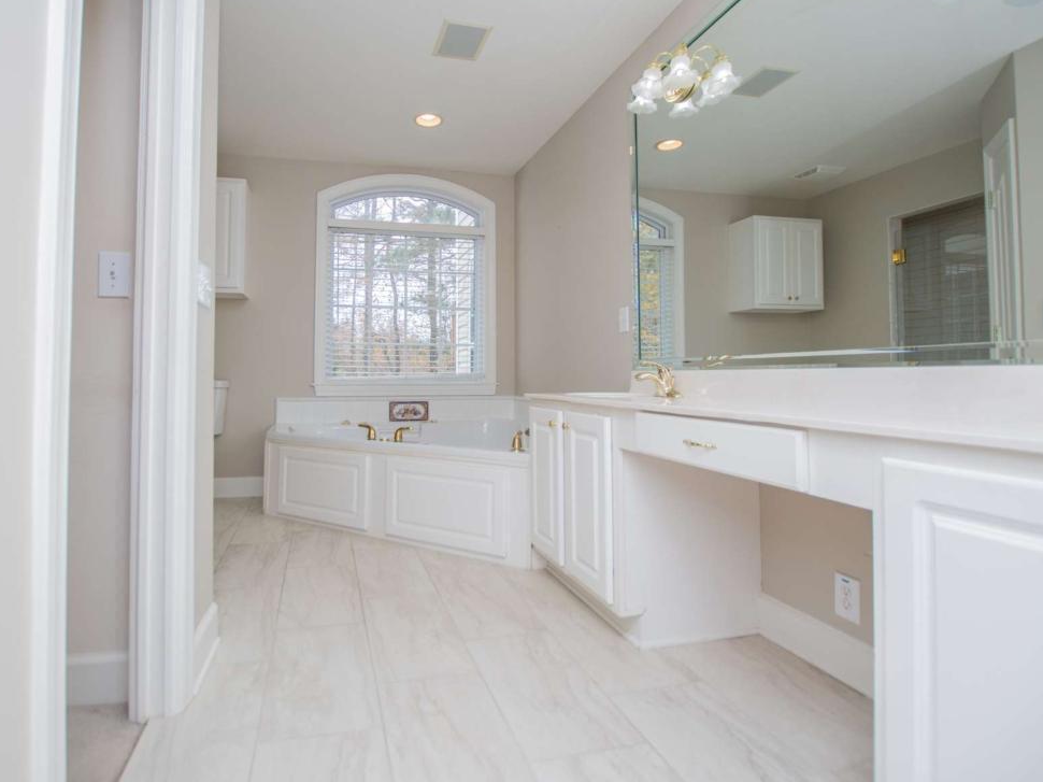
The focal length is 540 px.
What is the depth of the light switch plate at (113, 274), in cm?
145.1
